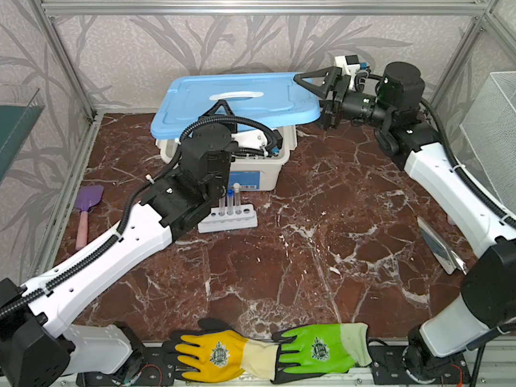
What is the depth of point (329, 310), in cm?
83.3
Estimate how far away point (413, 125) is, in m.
0.618
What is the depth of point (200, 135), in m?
0.514
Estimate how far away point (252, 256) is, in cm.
91.9
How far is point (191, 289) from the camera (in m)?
0.866
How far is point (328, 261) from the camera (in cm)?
90.9
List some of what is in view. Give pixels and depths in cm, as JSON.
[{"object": "test tube cork stopper", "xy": [236, 185], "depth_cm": 86.2}]
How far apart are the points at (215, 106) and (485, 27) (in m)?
0.807
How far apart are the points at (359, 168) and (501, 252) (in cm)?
66.4
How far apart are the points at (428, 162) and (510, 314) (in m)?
0.221
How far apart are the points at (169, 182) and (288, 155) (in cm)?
43.1
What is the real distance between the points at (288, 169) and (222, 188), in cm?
56.8
